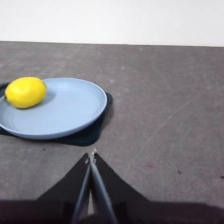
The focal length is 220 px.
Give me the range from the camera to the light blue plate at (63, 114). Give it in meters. 0.40
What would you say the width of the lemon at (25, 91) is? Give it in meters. 0.07
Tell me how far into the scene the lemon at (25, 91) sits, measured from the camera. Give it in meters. 0.39
